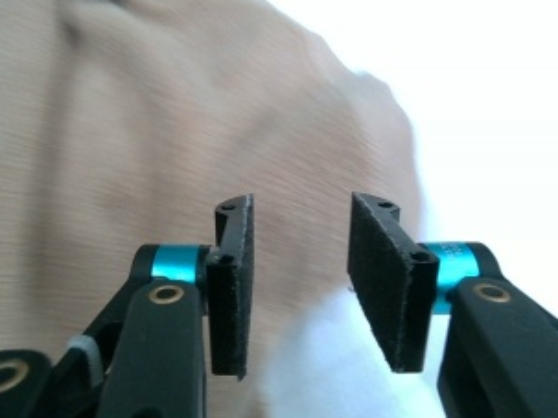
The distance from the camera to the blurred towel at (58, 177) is 165 mm.
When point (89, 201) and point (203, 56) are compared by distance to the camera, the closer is point (89, 201).
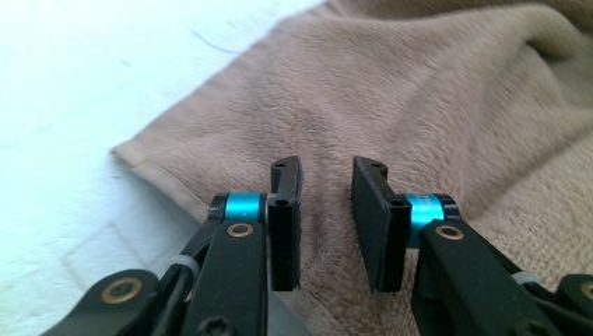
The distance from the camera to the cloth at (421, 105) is 127 mm.
